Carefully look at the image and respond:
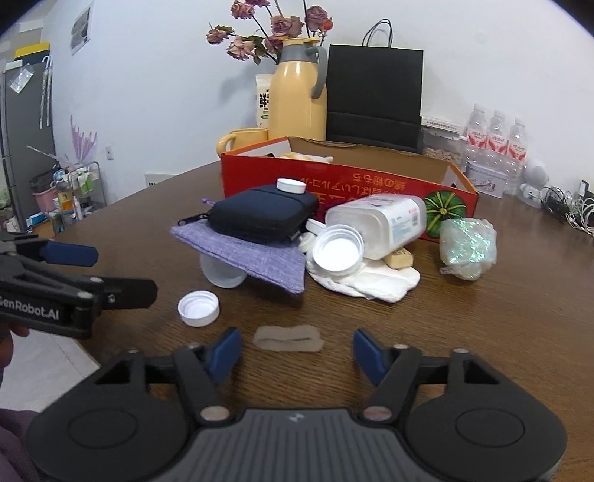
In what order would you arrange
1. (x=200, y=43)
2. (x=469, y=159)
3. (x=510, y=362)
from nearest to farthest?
1. (x=510, y=362)
2. (x=469, y=159)
3. (x=200, y=43)

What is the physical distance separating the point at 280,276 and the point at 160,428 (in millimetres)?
137

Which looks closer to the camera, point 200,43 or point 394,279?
point 394,279

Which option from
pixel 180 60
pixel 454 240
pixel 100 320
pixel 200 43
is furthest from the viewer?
pixel 180 60

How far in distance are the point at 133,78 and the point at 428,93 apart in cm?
131.3

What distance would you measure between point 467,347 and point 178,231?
0.22 m

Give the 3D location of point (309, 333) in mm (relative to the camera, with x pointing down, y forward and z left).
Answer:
(44, 180, -8)

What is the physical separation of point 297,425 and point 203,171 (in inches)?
23.20

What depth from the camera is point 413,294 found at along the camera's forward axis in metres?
0.22

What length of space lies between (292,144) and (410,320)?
0.45m

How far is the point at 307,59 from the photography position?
0.49m

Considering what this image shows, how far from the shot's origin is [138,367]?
2.79 inches

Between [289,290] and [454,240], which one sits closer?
[289,290]

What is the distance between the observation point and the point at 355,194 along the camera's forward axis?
305 millimetres

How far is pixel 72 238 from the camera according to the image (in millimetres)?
302

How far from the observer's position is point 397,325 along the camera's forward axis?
7.45 inches

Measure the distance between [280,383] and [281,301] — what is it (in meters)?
0.07

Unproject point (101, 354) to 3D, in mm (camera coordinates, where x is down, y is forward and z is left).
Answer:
(62, 153, 139)

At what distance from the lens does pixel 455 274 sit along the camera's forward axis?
22.4cm

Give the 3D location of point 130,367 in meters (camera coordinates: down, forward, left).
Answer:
(0.032, 0.073, 0.054)

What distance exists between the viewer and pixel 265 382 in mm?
150

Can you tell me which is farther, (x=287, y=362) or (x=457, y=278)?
(x=457, y=278)

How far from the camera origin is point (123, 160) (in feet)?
4.10
